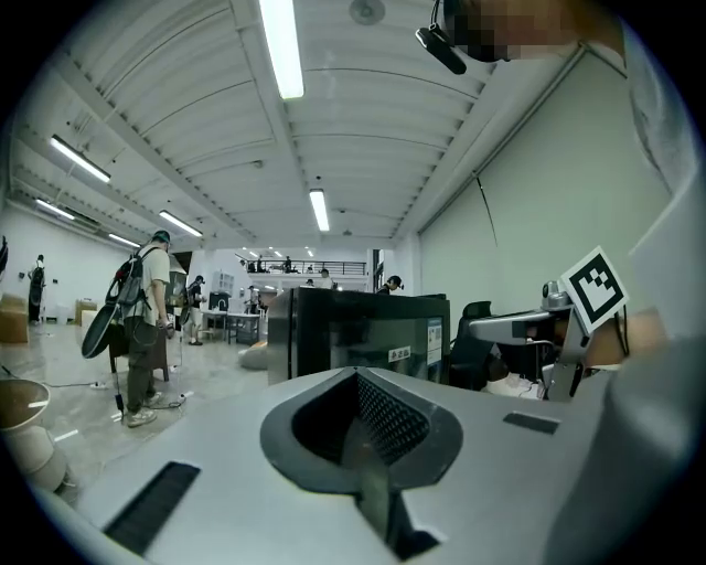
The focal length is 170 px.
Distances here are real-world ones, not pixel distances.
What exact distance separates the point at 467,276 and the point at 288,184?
284.3 cm

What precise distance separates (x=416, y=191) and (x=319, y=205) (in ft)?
5.161

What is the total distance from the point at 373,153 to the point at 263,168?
4.908 ft

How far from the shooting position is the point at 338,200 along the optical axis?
2.705 metres

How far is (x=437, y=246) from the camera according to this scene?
2.496 m

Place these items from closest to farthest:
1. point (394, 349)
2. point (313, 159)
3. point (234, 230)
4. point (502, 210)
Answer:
point (394, 349), point (502, 210), point (313, 159), point (234, 230)

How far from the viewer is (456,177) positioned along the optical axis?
5.371 feet

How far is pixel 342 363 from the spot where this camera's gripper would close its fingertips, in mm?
126

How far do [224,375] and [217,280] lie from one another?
2.859 m

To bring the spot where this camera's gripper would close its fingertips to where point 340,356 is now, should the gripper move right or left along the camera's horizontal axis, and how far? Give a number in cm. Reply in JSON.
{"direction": "left", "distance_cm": 2.7}

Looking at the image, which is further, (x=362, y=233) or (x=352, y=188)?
(x=362, y=233)

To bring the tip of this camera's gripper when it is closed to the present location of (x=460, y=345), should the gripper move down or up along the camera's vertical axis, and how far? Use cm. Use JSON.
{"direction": "down", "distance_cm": 55.6}

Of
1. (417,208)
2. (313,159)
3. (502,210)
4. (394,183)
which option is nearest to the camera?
(502,210)

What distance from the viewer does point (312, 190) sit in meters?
2.026

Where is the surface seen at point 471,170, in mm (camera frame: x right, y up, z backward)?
(1387, 1333, -1495)

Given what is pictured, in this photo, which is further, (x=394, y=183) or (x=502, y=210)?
(x=394, y=183)

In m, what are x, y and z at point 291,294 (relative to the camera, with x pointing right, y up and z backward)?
(-0.089, -0.016, -0.228)

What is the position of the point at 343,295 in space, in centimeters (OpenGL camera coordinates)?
(-1.4, -1.7, -23.0)

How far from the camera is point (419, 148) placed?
5.307ft

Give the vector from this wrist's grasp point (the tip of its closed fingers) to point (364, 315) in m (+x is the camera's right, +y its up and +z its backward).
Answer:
(0.008, 0.005, -0.138)

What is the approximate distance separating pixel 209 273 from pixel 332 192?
3.707m

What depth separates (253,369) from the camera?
2.151m

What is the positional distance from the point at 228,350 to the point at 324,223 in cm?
320.8

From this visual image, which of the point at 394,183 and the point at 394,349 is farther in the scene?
the point at 394,183

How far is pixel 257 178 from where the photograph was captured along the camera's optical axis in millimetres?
2020

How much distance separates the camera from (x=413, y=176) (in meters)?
2.095

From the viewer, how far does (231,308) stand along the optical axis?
3.855 metres
